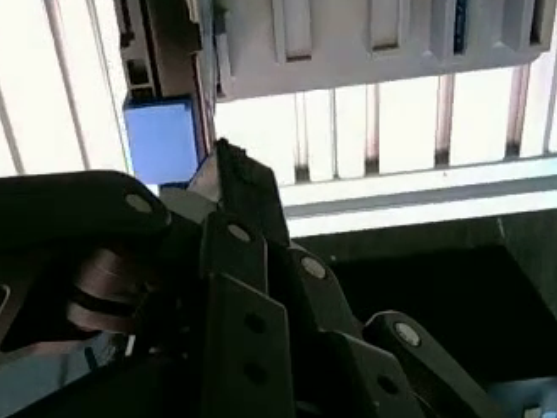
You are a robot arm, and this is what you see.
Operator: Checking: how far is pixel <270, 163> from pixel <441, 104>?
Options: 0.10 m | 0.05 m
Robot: 0.10 m
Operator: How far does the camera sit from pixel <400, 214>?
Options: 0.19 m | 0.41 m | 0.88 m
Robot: 0.41 m
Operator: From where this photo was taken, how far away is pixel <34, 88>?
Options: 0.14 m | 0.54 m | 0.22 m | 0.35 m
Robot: 0.35 m
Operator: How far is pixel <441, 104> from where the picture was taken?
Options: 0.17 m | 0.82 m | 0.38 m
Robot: 0.38 m
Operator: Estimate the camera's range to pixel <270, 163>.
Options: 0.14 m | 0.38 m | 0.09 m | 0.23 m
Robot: 0.38 m
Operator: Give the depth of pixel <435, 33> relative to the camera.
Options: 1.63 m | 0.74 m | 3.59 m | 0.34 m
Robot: 0.34 m
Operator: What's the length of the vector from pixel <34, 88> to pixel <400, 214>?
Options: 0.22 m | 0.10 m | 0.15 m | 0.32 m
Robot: 0.22 m
